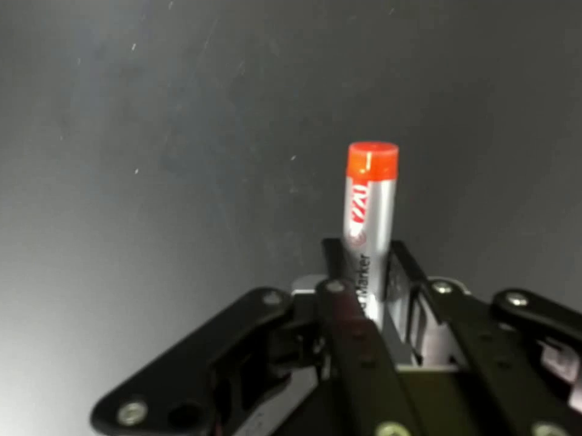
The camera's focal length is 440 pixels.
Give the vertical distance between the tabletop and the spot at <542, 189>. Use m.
0.000 m.
